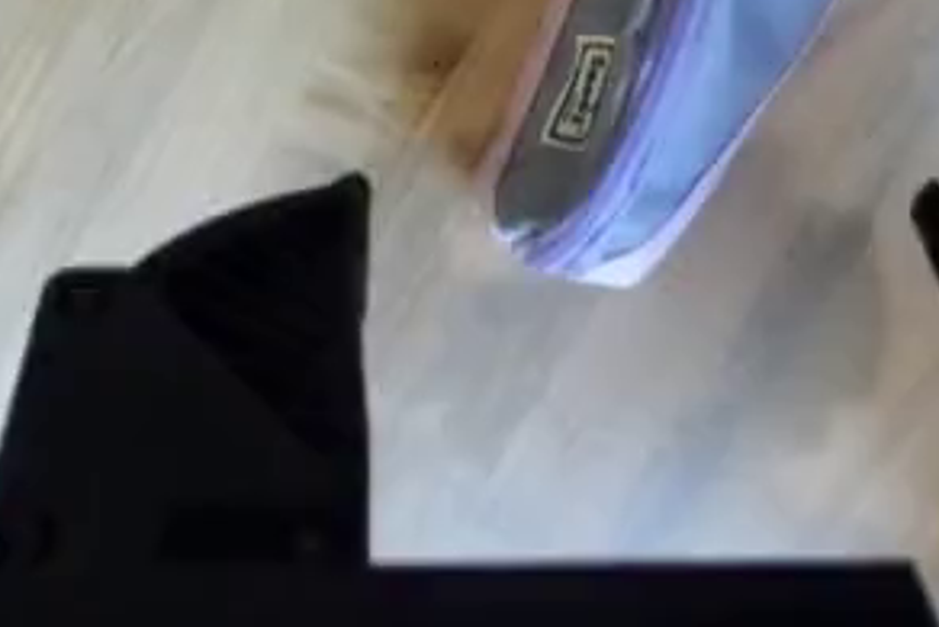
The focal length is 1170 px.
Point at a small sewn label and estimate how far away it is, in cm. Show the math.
Location: (570, 117)
Opposite edges: (562, 145), (599, 35)
Apparent size = sqrt((599 - 562)^2 + (145 - 35)^2) = 116 px
Actual size ≈ 3.7 cm
Depth = focal length * actual size / apparent size = 1170 * 3.7 / 116 = 37.3 cm
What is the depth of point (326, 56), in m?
0.455
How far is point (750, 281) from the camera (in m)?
0.428
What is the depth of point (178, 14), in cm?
46.5
